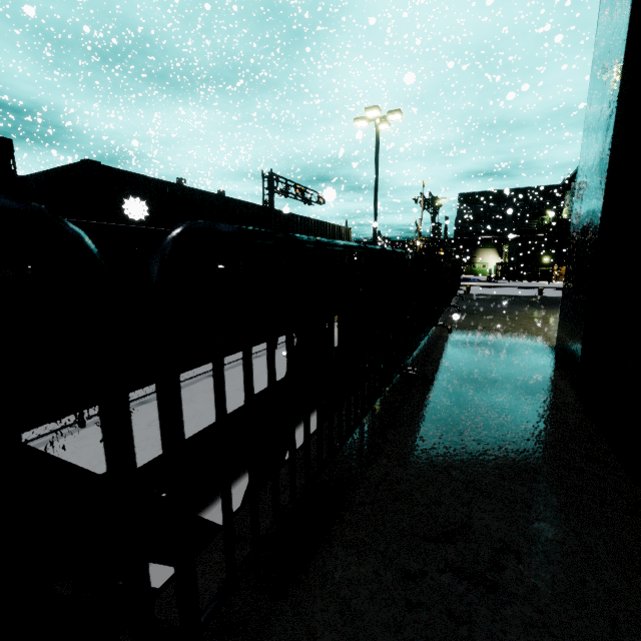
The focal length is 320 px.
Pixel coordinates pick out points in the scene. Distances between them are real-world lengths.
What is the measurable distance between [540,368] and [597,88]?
2.41 meters

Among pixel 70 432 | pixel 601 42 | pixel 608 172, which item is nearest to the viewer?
pixel 608 172

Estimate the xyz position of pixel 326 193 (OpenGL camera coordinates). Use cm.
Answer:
(3, 70, -178)

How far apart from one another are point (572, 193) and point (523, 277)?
63.7 ft

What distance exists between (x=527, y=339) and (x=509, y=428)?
2523mm

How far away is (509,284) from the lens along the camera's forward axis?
33.8m

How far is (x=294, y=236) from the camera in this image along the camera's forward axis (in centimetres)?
87

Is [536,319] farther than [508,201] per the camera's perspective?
No

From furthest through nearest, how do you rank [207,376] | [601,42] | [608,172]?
1. [207,376]
2. [601,42]
3. [608,172]

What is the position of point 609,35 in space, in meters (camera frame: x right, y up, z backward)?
(2.27, 2.24, -2.52)

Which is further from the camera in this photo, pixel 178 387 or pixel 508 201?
pixel 508 201

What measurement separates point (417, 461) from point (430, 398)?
758 millimetres

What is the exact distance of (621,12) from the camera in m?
2.31

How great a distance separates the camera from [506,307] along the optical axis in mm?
6418

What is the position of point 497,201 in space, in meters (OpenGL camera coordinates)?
(31.37, 21.06, -56.88)

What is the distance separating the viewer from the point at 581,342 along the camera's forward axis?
2576mm

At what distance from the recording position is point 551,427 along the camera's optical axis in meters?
1.78

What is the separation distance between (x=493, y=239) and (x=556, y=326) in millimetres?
60704

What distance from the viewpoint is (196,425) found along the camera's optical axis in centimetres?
499

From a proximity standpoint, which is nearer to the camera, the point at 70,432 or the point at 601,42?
the point at 601,42

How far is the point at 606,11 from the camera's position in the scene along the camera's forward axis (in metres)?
2.64

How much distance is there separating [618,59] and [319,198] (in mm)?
28567

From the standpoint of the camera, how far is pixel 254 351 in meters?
8.89
